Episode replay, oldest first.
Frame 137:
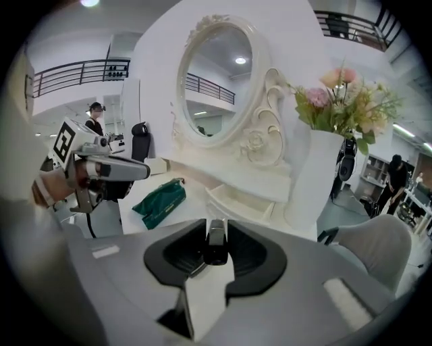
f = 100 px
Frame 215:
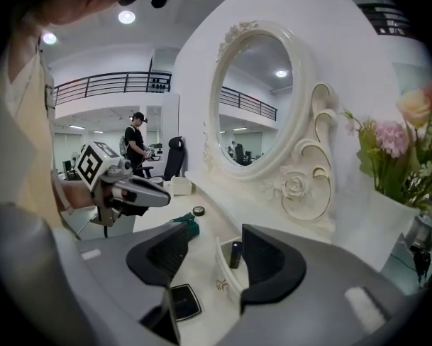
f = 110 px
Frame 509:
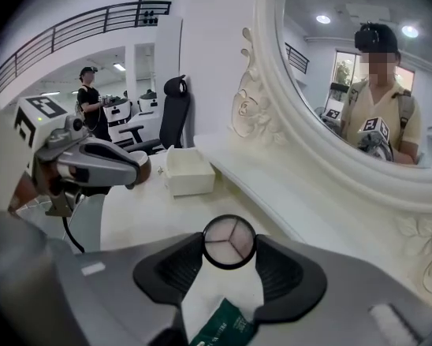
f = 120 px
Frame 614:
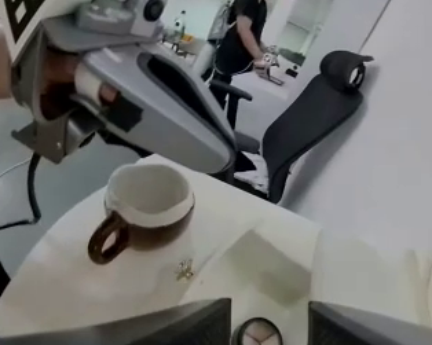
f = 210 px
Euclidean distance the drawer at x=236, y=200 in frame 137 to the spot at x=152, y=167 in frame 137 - 45.9 centimetres
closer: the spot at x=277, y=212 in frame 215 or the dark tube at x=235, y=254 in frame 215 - the dark tube at x=235, y=254 in frame 215
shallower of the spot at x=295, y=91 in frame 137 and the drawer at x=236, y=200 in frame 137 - the spot at x=295, y=91 in frame 137
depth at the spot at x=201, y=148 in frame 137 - 49.7 centimetres
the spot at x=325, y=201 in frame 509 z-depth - 15.0 centimetres
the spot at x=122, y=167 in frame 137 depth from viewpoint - 12.4 centimetres
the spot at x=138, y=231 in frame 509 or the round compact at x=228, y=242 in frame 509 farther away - the spot at x=138, y=231 in frame 509
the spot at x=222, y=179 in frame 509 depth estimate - 31.0 centimetres
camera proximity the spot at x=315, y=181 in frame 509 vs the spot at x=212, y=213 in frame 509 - the spot at x=315, y=181 in frame 509
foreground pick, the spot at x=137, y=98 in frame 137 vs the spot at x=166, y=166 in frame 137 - the spot at x=166, y=166 in frame 137
